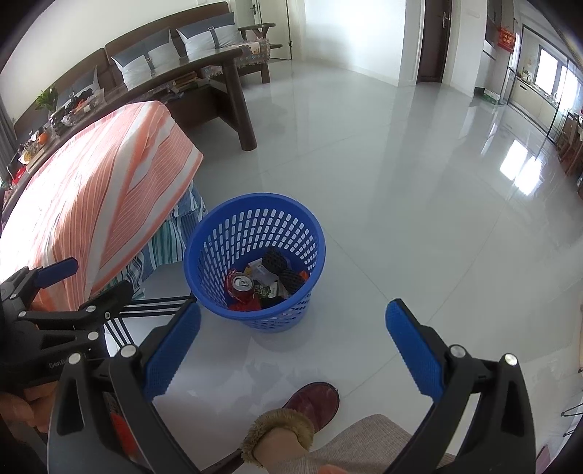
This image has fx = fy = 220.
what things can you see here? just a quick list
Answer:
blue basket, striped cloth, cushions, dark wooden furniture, gripper, shoe, tiled floor, doorways
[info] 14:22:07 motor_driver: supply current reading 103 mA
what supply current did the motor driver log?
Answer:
it logged a supply current of 103 mA.
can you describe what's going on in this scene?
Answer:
a gripper with two blue-padded jaws is held over a shiny pale tiled floor, with a round blue plastic basket holding a few dark and red items in front of it. on the left there's a bed or seat draped in orange and white striped cloth, and a long dark wooden piece of furniture with cushions behind it. someone's hand and a foot in a dark red shoe show at the bottom, and doorways open off the far side of the room.
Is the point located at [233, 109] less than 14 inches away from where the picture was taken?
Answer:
no
